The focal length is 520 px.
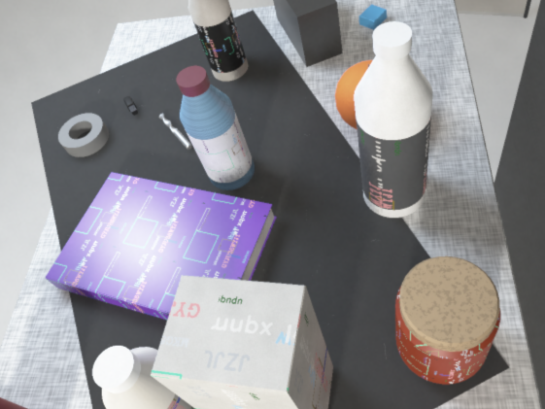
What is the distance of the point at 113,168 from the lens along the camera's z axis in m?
0.67

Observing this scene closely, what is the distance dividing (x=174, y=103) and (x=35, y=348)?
0.35 metres

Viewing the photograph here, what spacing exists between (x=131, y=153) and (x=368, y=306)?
368 millimetres

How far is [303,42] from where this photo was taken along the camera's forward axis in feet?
2.23

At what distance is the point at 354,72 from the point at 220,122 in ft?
0.55

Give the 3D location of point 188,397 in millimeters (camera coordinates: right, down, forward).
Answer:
(-57, 133, 363)

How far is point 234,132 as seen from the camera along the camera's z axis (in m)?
0.56

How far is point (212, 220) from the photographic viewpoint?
1.858ft

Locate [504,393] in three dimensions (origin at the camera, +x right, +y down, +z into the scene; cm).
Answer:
(19.8, 16.2, 43.7)

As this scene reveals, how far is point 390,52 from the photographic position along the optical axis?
0.40 metres

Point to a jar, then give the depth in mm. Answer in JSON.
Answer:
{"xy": [446, 319], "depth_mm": 385}

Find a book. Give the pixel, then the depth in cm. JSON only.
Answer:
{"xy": [158, 243], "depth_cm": 56.3}

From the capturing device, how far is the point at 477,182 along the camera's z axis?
1.830 ft

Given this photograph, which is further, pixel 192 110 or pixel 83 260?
pixel 83 260

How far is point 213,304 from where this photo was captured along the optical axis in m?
0.34

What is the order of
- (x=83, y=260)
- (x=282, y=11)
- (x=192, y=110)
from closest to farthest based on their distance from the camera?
(x=192, y=110)
(x=83, y=260)
(x=282, y=11)

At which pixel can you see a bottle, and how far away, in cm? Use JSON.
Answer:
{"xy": [214, 130], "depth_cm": 53.5}

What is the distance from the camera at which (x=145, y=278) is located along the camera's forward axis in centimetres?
54.2

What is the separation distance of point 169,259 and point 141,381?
0.583 feet
